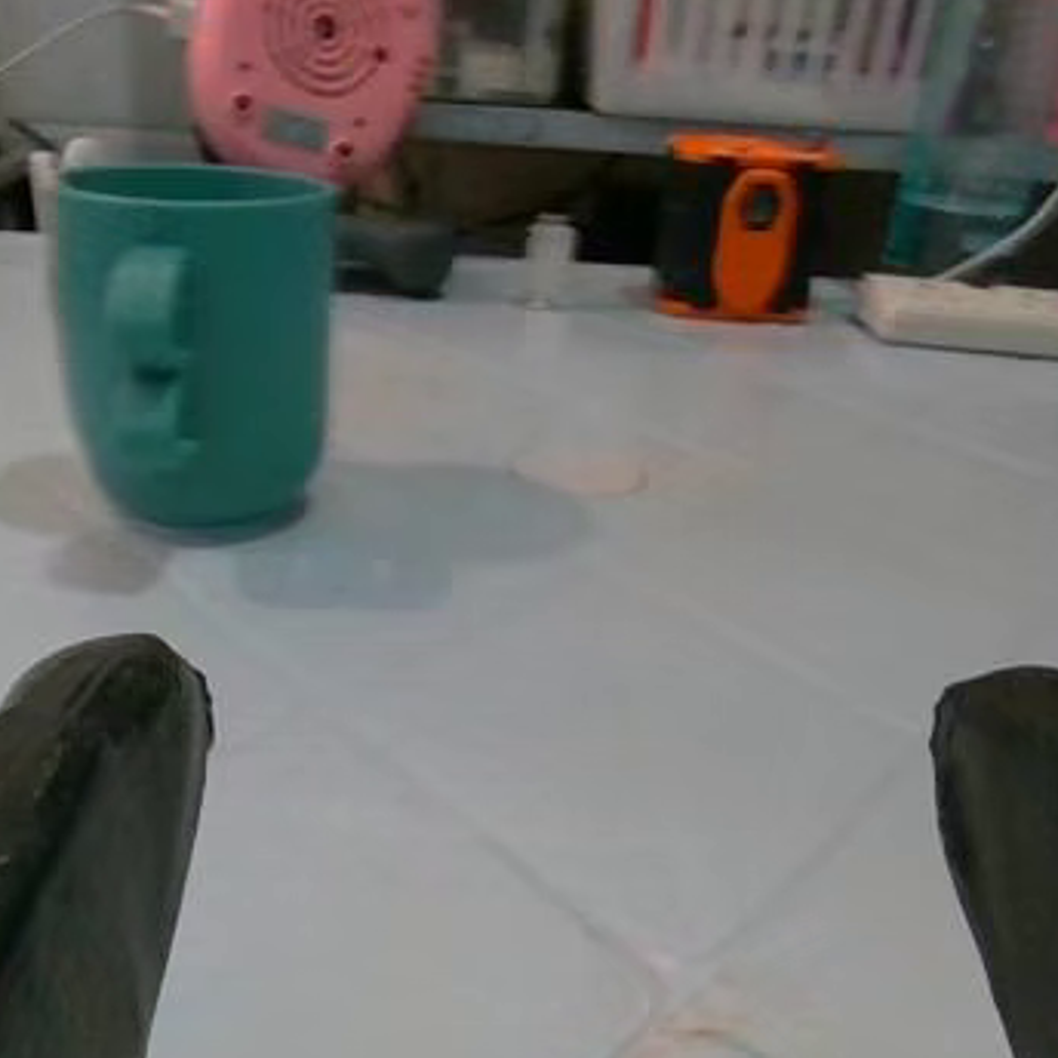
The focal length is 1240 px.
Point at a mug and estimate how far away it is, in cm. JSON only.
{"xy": [195, 272], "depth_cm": 31.6}
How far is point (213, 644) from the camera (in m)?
0.313
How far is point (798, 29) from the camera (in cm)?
71.3
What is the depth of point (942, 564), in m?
0.388
